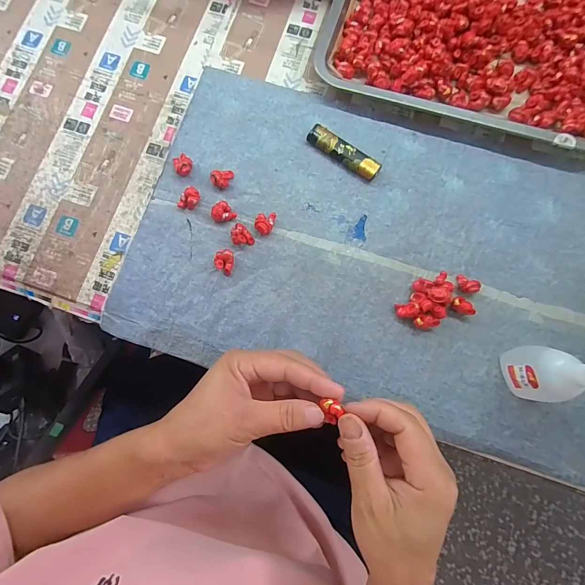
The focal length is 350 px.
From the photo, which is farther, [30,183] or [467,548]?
[467,548]

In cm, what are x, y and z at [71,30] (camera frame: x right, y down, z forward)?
(-25.2, -29.7, 37.6)

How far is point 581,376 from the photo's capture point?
0.849 ft

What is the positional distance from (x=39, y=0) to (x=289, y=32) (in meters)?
0.29

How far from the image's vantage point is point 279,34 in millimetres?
389

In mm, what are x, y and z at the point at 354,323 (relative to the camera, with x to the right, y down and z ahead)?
(56, 28, 332)

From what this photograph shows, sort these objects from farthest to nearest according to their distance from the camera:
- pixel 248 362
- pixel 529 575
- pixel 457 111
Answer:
pixel 529 575 → pixel 457 111 → pixel 248 362

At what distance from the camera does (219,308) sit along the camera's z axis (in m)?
0.33

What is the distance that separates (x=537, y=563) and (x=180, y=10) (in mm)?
1364

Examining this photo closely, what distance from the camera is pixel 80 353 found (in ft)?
1.65

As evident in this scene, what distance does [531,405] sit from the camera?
32.4 cm

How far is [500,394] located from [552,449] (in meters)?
0.06

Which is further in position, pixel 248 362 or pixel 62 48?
pixel 62 48

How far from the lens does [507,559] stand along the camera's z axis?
3.068ft

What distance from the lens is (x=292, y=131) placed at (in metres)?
0.37

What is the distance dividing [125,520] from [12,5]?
21.72 inches

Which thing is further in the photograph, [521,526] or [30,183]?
[521,526]

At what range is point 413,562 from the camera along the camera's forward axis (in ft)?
0.73

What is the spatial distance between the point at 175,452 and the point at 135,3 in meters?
0.48

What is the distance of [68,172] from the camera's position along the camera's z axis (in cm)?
34.6

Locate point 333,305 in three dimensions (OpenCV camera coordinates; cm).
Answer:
(3.7, 1.2, 33.3)

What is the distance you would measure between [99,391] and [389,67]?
54.9cm

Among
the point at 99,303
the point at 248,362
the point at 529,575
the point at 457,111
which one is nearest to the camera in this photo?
the point at 248,362
